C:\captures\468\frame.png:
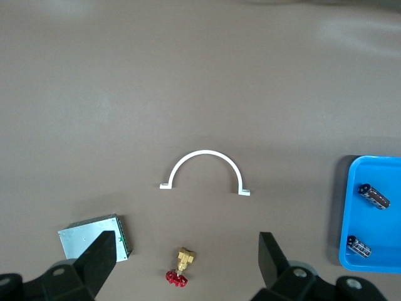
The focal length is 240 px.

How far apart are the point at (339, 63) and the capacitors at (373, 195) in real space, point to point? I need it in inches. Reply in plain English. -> The Euclidean distance from the point at (339, 63) to the capacitors at (373, 195) measures 11.8 inches.
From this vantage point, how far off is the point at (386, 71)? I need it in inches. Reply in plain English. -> From the lens, the point at (386, 71) is about 21.1 inches away.
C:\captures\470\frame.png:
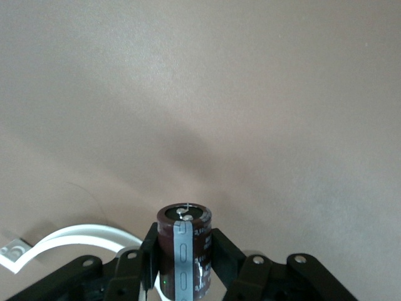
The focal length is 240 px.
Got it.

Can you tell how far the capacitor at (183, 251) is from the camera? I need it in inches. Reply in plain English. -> The capacitor at (183, 251) lies at roughly 4.9 inches from the camera.
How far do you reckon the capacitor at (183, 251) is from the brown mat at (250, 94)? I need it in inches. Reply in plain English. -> As the crow flies, the capacitor at (183, 251) to the brown mat at (250, 94) is 5.4 inches.
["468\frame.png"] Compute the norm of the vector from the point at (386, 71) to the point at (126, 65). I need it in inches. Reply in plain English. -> The estimated distance from the point at (126, 65) to the point at (386, 71) is 22.7 inches.
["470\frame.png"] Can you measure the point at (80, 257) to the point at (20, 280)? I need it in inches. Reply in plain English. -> Measured point to point, the point at (80, 257) and the point at (20, 280) are 7.8 inches apart.
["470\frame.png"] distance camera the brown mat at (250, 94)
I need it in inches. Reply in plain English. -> The brown mat at (250, 94) sits 8.1 inches from the camera.
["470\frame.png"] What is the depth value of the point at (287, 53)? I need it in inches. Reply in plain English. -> In camera coordinates, the point at (287, 53) has a depth of 7.8 inches.
